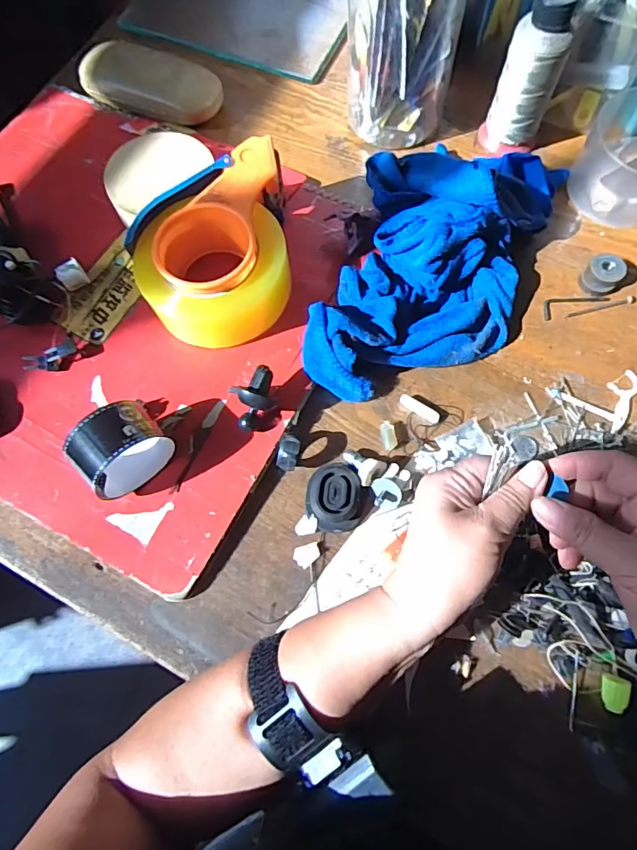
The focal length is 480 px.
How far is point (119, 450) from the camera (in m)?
0.320
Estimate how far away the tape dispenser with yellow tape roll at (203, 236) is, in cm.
40.0
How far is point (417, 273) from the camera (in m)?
0.362
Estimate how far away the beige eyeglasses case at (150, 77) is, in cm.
49.6
